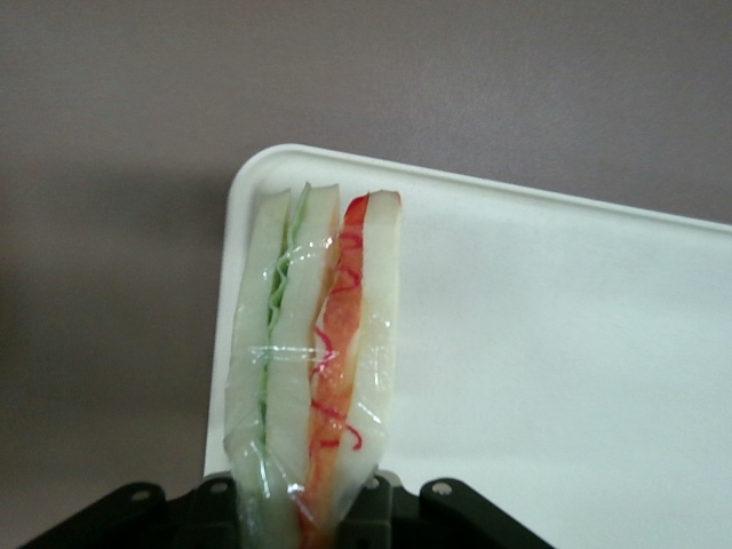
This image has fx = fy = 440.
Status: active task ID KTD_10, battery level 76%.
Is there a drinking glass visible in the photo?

No, there is not.

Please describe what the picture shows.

A black gripper is positioned at a sandwich in clear wrapping, over a white tray with rounded corners on a plain greyish-brown surface.

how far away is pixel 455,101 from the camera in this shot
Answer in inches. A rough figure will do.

9 in.

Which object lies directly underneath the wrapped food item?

A white tray.

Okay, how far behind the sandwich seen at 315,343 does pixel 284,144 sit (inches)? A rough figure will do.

4 in.

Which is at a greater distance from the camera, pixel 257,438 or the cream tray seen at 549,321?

The cream tray seen at 549,321.

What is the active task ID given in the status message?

KTD_10

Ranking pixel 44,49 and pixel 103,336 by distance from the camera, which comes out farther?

Pixel 103,336.

